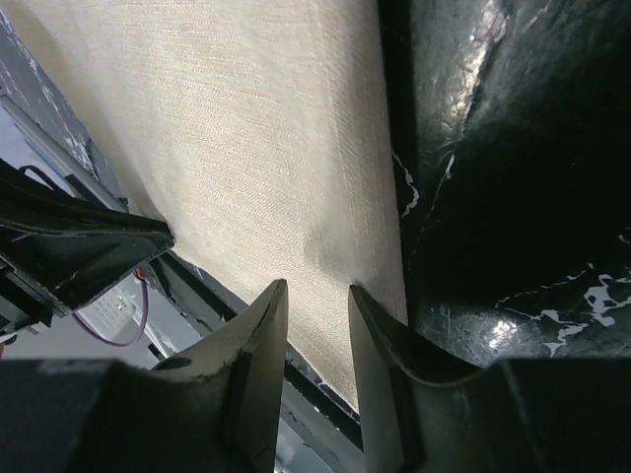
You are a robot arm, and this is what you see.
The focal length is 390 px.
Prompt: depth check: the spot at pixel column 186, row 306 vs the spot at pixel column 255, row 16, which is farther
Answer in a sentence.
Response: The spot at pixel column 186, row 306 is farther.

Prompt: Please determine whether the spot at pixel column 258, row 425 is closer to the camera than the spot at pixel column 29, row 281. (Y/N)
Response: Y.

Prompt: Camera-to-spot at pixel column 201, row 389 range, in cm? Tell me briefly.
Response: Maybe 5.0 cm.

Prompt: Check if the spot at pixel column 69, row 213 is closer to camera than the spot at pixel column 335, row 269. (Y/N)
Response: N.

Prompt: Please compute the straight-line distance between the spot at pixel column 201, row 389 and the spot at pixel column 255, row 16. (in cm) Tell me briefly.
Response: Around 9.3 cm, point to point.

